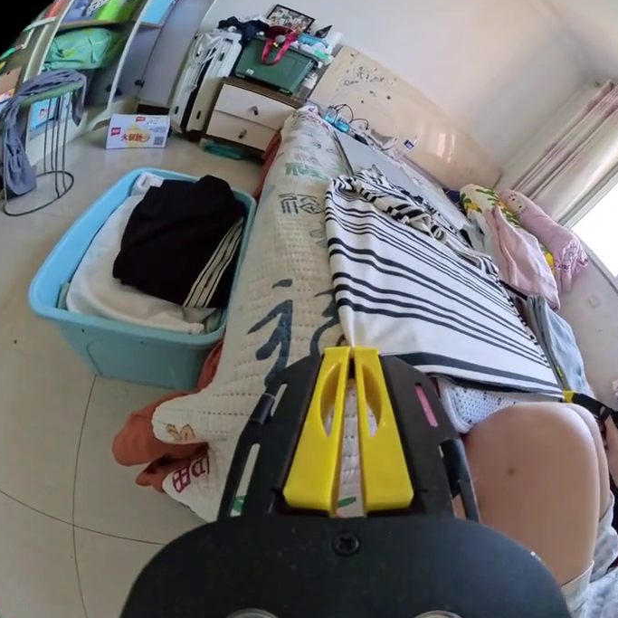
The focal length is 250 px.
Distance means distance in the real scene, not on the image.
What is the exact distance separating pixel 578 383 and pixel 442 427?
75.1 cm

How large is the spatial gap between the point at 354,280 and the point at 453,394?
136mm

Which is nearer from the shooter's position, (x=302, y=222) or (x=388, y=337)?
(x=388, y=337)

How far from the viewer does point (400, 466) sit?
0.060m

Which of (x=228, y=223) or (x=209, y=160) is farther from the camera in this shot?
(x=209, y=160)

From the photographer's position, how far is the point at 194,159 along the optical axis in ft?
4.398

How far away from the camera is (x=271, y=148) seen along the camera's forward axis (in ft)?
4.633

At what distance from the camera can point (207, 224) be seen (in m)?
0.546

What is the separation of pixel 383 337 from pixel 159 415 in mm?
197

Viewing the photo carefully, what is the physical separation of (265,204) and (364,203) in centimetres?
17.6

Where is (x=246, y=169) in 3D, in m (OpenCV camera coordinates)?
(-0.410, -0.869, 1.472)

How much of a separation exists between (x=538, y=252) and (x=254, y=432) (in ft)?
3.688

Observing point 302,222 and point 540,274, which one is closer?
point 302,222

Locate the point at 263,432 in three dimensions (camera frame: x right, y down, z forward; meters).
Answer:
(-0.016, 0.040, 0.077)

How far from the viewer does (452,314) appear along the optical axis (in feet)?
0.886

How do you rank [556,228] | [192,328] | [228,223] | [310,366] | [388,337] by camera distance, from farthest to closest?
[556,228], [228,223], [192,328], [388,337], [310,366]

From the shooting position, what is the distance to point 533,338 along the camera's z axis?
451 mm

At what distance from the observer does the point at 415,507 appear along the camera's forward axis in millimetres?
49

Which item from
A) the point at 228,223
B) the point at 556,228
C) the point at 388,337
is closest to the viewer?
the point at 388,337

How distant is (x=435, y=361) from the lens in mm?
184

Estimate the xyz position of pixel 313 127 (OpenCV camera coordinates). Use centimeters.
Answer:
(-1.2, -83.5, 102.0)

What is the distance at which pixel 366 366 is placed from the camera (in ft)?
0.347

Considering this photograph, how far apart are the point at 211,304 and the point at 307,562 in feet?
1.563
